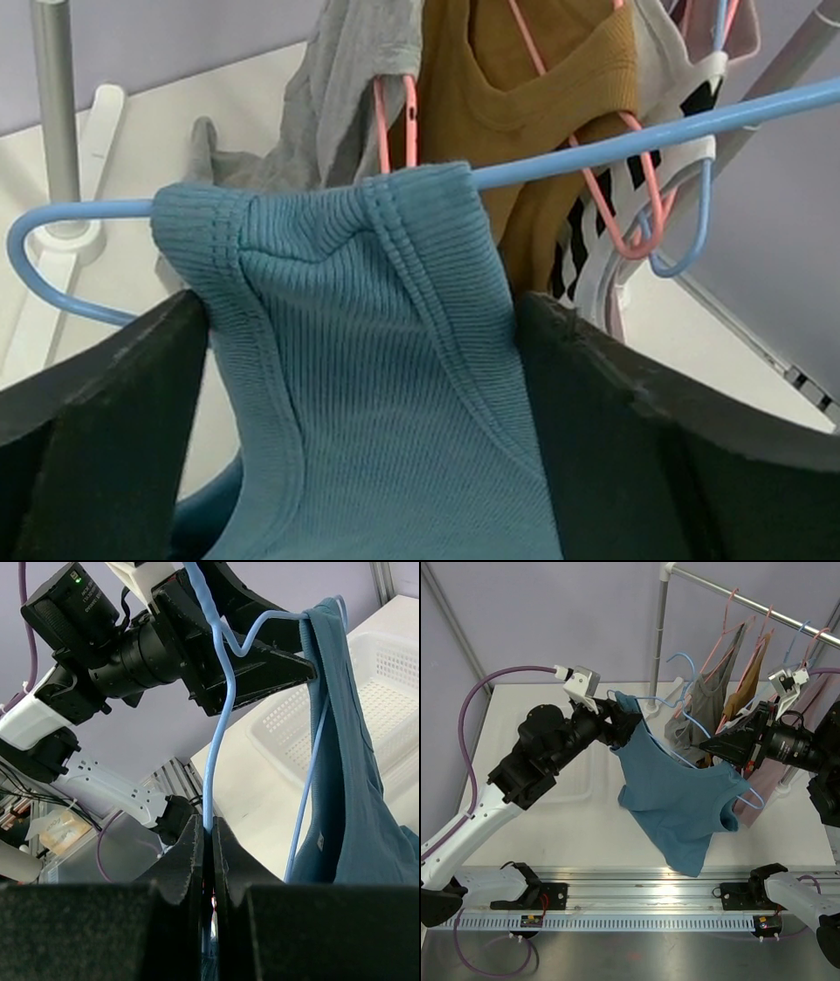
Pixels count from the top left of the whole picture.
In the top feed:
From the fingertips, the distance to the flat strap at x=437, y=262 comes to 23 mm.
